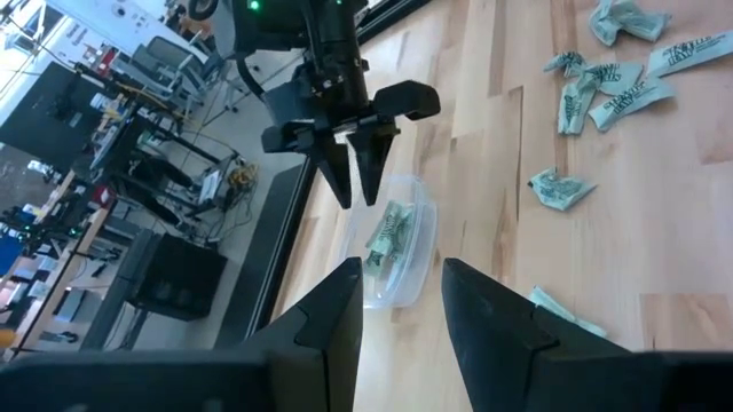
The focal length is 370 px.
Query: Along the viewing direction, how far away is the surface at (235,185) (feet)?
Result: It's 12.3 ft away.
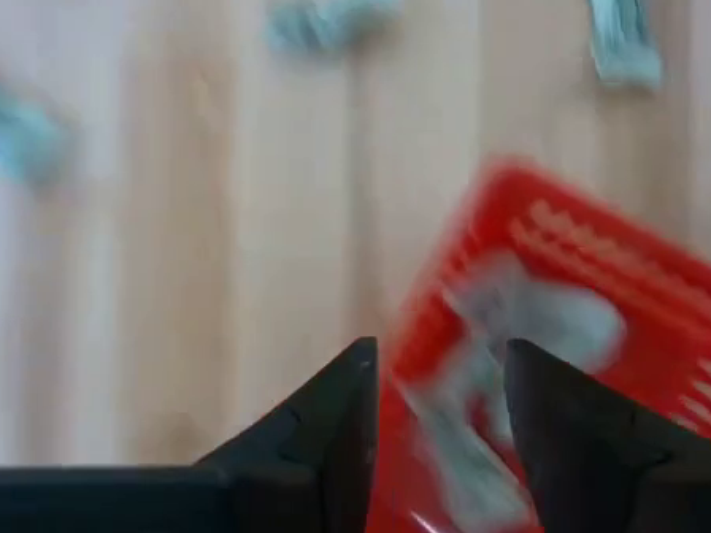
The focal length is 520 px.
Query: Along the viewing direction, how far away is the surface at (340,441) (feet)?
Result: It's 0.2 ft away.
